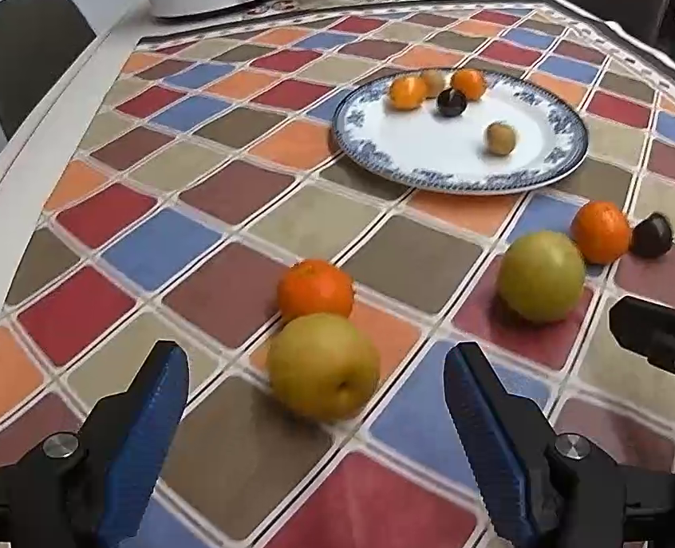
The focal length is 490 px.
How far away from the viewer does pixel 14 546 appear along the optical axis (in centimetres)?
5.2

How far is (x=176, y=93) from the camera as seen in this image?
1.663ft

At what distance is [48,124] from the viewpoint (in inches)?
19.37

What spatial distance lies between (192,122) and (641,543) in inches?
18.82

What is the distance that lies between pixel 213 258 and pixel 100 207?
12.8 cm

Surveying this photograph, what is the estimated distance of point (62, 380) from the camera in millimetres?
243

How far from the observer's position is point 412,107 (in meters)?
0.419

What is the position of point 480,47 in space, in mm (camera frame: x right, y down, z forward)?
(180, -274, 540)

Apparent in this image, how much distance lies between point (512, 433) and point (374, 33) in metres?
0.621

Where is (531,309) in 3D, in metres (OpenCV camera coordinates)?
(0.099, 0.020, 0.237)

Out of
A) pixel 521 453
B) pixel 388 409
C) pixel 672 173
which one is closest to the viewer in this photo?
pixel 521 453

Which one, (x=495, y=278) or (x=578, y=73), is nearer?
(x=495, y=278)

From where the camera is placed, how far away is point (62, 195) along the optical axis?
376mm

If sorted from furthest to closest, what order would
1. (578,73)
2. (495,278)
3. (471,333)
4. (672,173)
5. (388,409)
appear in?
(578,73), (672,173), (495,278), (471,333), (388,409)

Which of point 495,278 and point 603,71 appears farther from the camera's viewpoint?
point 603,71

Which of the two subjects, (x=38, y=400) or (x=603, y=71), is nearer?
(x=38, y=400)

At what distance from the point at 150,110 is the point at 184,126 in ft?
0.237

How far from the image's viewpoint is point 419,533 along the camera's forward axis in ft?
0.596

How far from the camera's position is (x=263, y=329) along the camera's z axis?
0.867ft

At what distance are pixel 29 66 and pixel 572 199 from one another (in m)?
0.903

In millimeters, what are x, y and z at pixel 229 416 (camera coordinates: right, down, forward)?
(-51, 70, 227)

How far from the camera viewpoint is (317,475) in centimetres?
20.3
